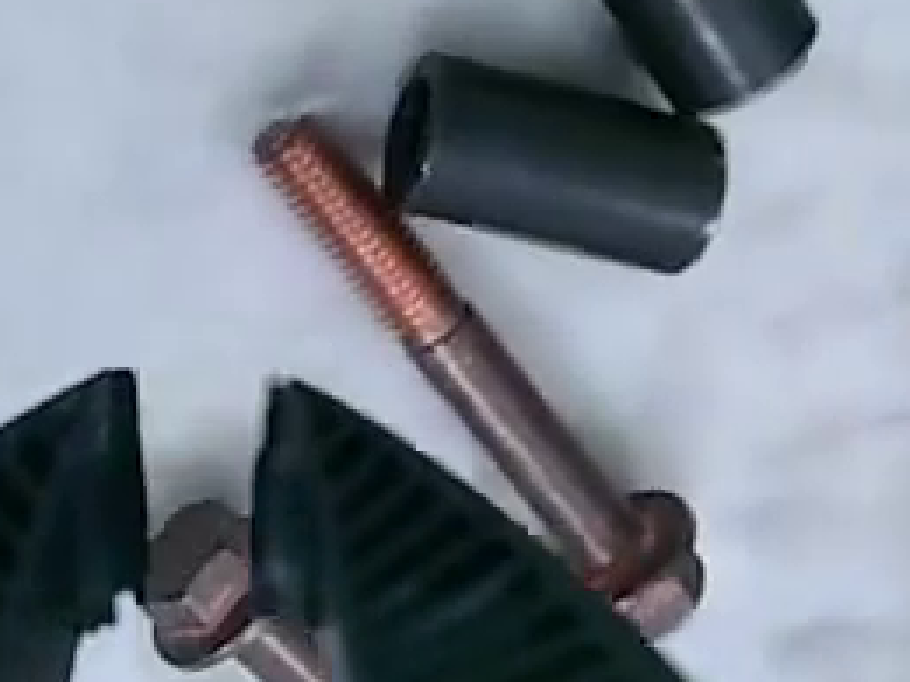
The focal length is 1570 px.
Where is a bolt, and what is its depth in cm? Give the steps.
Pixel: (631, 547)
Opposite edges: (252, 146), (694, 605)
Apparent size = sqrt((694 - 252)**2 + (605 - 146)**2) = 637 px
Physical size ~ 7.5 cm
Distance = focal length * physical size / apparent size = 1570 * 7.5 / 637 = 18.5 cm
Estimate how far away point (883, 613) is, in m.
0.206
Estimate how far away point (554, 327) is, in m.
0.189
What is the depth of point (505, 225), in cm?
16.9
